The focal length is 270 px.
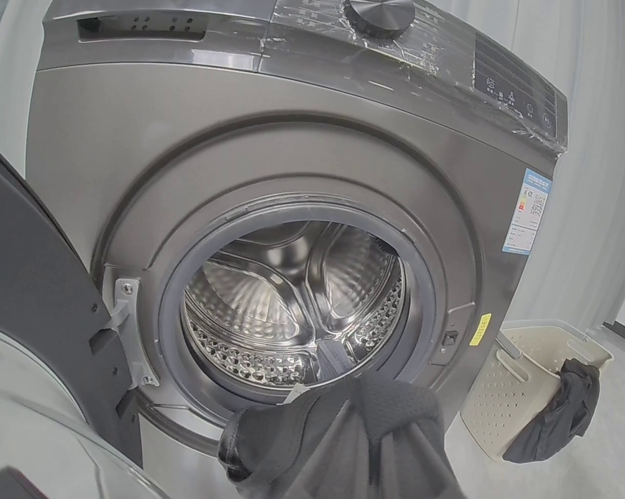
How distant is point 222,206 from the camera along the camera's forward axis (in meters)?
0.228

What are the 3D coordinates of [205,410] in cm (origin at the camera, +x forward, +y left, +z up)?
(29.3, 14.0, -19.5)

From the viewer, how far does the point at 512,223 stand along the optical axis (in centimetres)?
27.0

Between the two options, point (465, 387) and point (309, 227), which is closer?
point (465, 387)

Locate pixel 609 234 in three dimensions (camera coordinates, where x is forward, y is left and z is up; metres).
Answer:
(0.875, -1.592, 0.104)

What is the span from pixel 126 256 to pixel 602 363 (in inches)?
42.84

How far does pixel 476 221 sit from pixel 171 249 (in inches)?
12.35

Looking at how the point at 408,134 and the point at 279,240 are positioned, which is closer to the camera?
the point at 408,134

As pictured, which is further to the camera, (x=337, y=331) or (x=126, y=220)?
(x=337, y=331)

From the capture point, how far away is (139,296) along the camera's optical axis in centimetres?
23.9

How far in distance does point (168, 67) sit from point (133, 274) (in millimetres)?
179

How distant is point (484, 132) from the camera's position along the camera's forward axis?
224 millimetres

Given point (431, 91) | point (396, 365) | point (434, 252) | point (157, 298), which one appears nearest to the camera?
point (431, 91)

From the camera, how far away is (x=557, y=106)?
226mm

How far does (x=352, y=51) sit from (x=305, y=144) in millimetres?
87

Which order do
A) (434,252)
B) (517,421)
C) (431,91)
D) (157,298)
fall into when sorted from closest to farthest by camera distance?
(431,91) → (157,298) → (434,252) → (517,421)

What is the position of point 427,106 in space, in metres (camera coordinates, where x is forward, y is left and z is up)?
(0.210, -0.100, 0.133)

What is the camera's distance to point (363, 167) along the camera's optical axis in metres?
0.233

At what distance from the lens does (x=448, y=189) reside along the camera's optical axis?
24.5 cm

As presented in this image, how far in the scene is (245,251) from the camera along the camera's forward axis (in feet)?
1.779

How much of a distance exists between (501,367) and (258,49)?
0.782 m

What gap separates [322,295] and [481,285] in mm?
367

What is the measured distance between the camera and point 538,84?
217 millimetres
